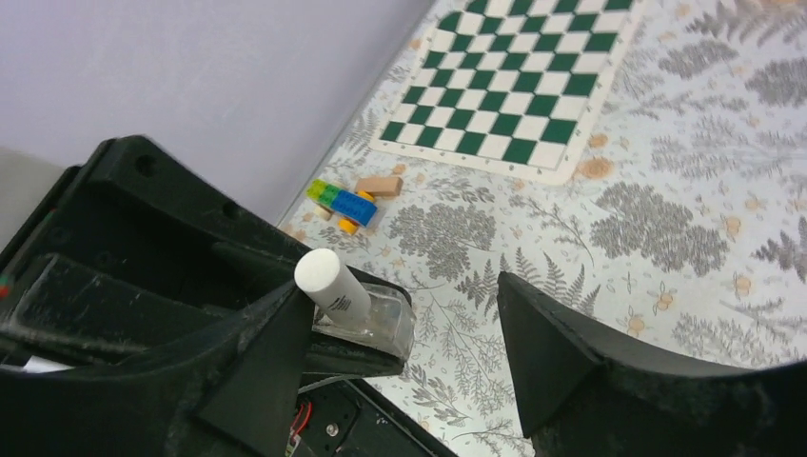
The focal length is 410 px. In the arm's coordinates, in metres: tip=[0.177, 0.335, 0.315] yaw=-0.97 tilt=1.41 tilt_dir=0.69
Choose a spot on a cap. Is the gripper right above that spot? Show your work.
Cap: at (328, 278)
Where the gripper would land: (563, 394)
Error right in the picture ≈ -0.009 m
Error up in the picture ≈ -0.008 m (as if seen from straight overhead; perspective puts the point's pixel above the landing spot)
Picture right, in the arm's axes = (cos(yaw), sin(yaw)) = (cos(-0.97), sin(-0.97)) = (0.565, -0.825)
Picture up, in the arm's axes = (-sin(yaw), cos(yaw)) = (0.825, 0.565)
Move = error right * picture right + error up * picture up = -0.009 * (0.565, -0.825) + (-0.008) * (0.825, 0.565) = (-0.012, 0.003) m
Target = tip + move = (0.177, 0.335) + (-0.012, 0.003) = (0.165, 0.338) m
Distance to move = sqrt((-0.012)^2 + 0.003^2) = 0.012 m
Lined up (within 0.02 m)? 0.012 < 0.02, so yes
